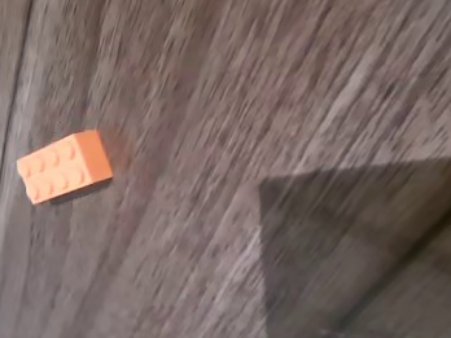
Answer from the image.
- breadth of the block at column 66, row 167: 18 millimeters
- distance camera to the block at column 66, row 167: 151 millimeters
